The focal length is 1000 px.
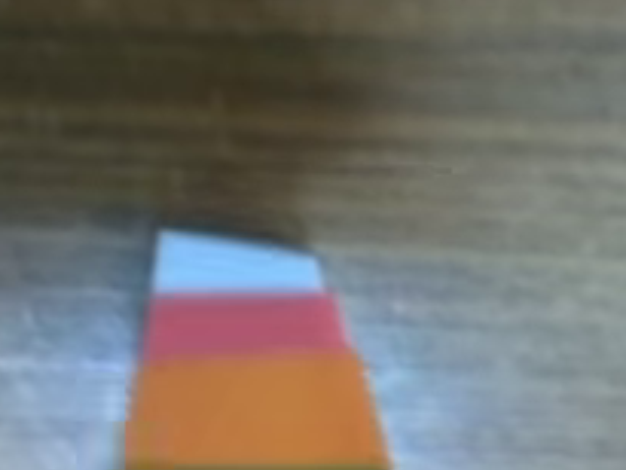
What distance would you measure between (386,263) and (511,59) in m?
0.037

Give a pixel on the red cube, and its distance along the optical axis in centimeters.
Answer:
[245, 328], 12.1 centimeters

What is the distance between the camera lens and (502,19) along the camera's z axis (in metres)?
0.157

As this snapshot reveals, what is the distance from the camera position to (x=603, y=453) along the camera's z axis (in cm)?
18.1

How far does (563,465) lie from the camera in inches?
7.14

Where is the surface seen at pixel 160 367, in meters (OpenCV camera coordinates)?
(-0.017, 0.015, 0.108)

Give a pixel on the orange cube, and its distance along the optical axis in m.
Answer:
[258,410], 0.100 m

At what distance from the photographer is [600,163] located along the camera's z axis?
0.165 m

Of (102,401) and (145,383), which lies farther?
(102,401)

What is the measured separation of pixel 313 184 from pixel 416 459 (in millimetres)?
54

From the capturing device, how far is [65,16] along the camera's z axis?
0.495 ft

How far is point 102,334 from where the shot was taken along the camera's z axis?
166mm

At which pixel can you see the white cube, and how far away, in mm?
(236, 263), 161 mm

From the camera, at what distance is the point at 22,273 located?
0.531ft

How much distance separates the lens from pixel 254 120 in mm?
158

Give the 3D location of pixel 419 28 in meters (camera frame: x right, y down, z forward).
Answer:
(0.016, -0.031, 0.156)
